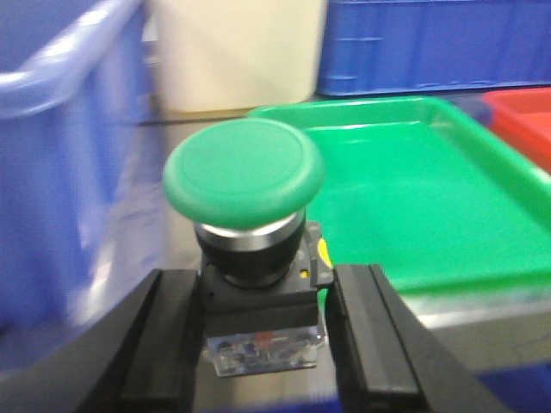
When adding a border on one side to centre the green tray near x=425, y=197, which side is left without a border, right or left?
left

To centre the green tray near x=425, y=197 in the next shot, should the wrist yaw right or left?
right

